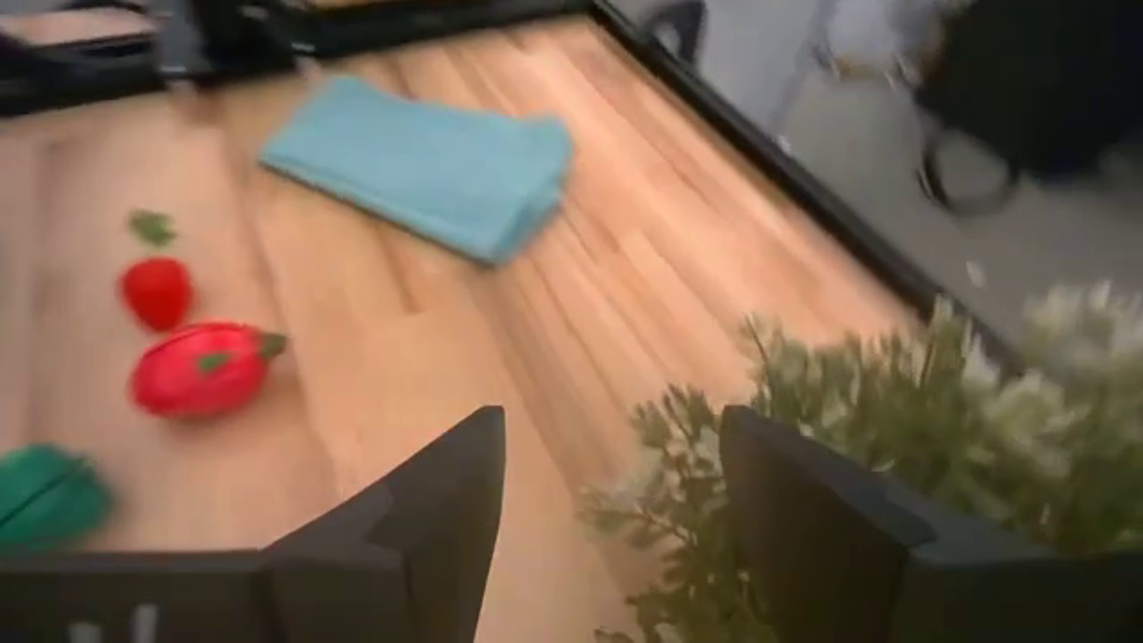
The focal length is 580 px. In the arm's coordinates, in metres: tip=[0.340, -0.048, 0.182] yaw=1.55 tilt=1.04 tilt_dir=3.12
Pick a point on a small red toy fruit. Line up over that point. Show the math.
Small red toy fruit: at (200, 372)
Going straight down, the gripper lands at: (588, 640)
Error right in the image ≈ -0.196 m
Error up in the image ≈ 0.110 m
Image right, in the arm's axes = (cos(yaw), sin(yaw)) = (cos(1.55), sin(1.55)) = (0.021, 1.000)
Image up, in the arm's axes = (-sin(yaw), cos(yaw)) = (-1.000, 0.021)
Move = error right × image right + error up × image up = -0.196 × (0.021, 1.000) + 0.110 × (-1.000, 0.021) = (-0.114, -0.194) m
Target = tip + move = (0.340, -0.048) + (-0.114, -0.194) = (0.226, -0.242) m
Length of the move = √((-0.114)² + (-0.194)²) = 0.225 m
Lined up to begin with (within 0.02 m)? 0.225 ≥ 0.02, so no
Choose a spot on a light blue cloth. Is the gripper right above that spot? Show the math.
Light blue cloth: at (450, 170)
Going straight down, the gripper lands at: (588, 640)
Error right in the image ≈ -0.102 m
Error up in the image ≈ 0.322 m
Image right, in the arm's axes = (cos(yaw), sin(yaw)) = (cos(1.55), sin(1.55)) = (0.021, 1.000)
Image up, in the arm's axes = (-sin(yaw), cos(yaw)) = (-1.000, 0.021)
Move = error right × image right + error up × image up = -0.102 × (0.021, 1.000) + 0.322 × (-1.000, 0.021) = (-0.324, -0.095) m
Target = tip + move = (0.340, -0.048) + (-0.324, -0.095) = (0.016, -0.143) m
Length of the move = √((-0.324)² + (-0.095)²) = 0.338 m
Lined up (within 0.02 m)? 0.338 ≥ 0.02, so no
